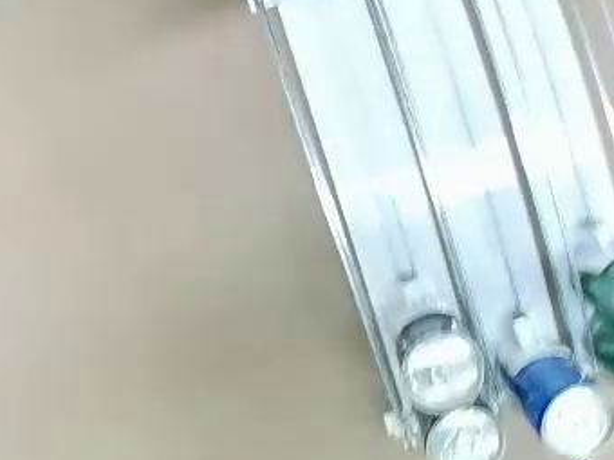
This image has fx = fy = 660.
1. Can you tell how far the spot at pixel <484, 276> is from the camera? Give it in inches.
19.5 in
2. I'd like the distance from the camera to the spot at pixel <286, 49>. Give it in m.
0.493 m
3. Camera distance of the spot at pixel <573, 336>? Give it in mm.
496 mm
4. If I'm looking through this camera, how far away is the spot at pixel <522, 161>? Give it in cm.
48.8 cm
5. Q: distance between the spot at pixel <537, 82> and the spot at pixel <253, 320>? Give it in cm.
29.2 cm
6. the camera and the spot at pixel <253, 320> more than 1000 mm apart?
no
